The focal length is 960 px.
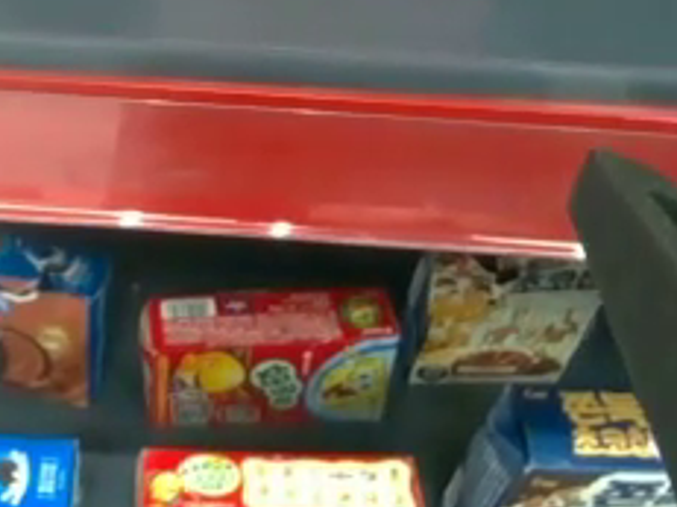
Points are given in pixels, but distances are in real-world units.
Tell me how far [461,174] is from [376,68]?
36 mm

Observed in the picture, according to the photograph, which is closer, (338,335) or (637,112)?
(637,112)

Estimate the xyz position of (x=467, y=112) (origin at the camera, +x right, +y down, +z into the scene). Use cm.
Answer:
(3.0, -3.5, 24.8)

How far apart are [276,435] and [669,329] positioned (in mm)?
517

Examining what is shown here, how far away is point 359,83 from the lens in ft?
0.81

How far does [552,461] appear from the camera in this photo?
0.48 metres

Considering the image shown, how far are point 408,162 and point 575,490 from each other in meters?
0.29

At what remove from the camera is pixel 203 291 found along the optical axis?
587 mm

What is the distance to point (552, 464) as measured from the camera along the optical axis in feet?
1.56

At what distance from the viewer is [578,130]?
255mm

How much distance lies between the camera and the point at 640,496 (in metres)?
0.50

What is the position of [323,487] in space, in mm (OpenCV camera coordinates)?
(-10, 124, 520)

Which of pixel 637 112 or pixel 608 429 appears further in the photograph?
pixel 608 429

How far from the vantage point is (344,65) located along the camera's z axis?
0.24 metres

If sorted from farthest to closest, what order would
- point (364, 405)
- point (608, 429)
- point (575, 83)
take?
point (364, 405) > point (608, 429) > point (575, 83)

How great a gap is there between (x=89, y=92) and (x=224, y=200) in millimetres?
46

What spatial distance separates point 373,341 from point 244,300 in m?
0.08

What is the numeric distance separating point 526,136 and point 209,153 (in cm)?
7.9

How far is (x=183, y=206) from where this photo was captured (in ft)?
0.82

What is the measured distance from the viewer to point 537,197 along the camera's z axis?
265mm

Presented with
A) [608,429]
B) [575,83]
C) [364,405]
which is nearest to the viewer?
[575,83]

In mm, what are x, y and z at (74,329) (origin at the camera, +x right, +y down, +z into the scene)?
(-158, 46, 562)
